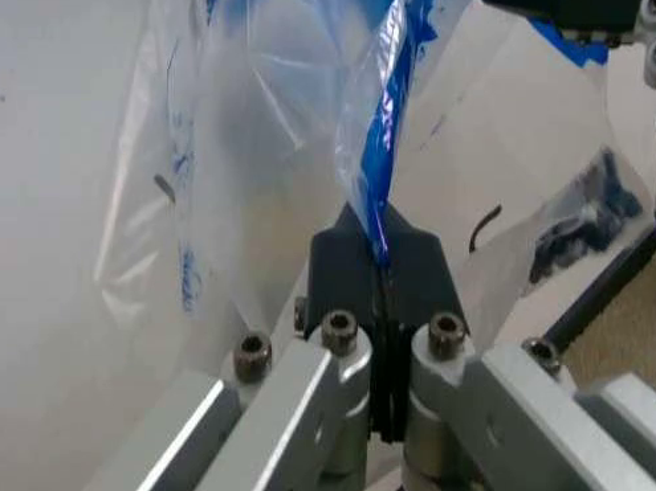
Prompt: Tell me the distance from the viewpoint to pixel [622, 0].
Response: 16.1 centimetres

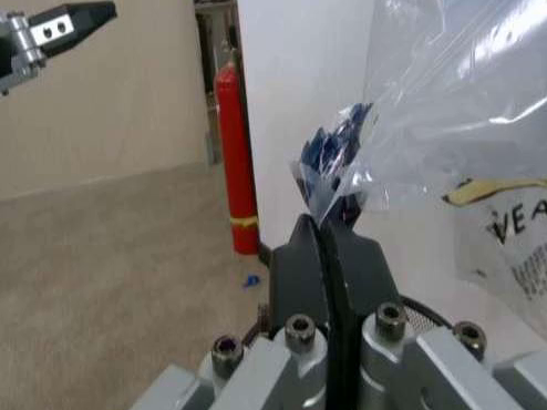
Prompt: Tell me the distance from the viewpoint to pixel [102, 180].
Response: 203.0 centimetres

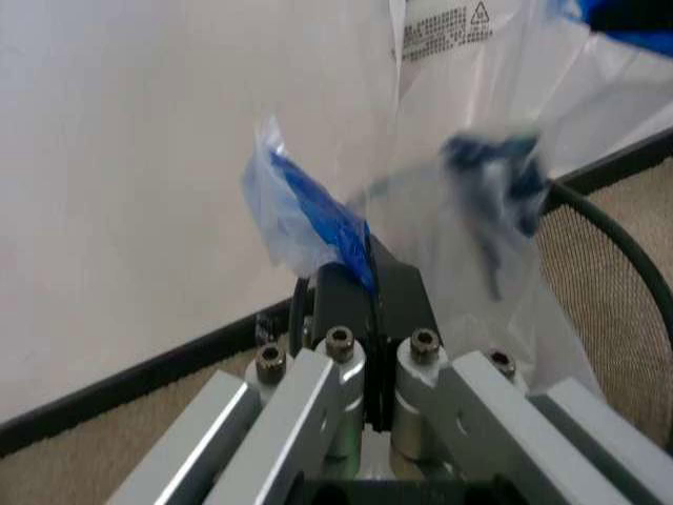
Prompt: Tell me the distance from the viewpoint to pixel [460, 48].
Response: 41.2 centimetres

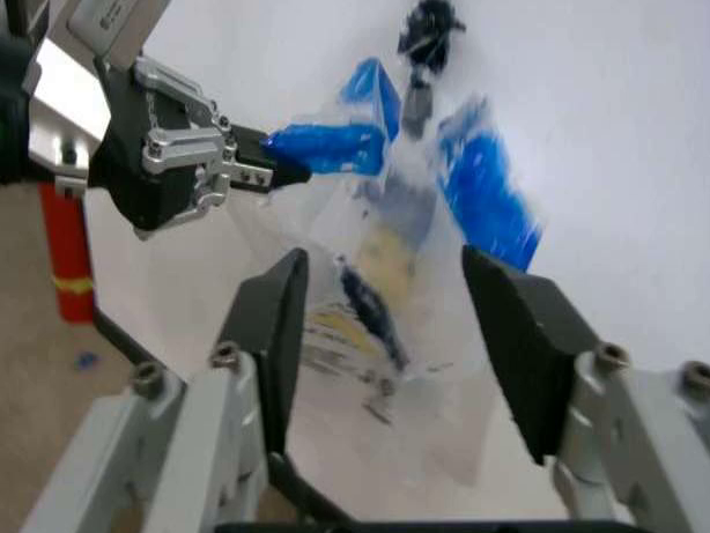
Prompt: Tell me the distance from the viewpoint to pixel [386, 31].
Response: 42.3 centimetres

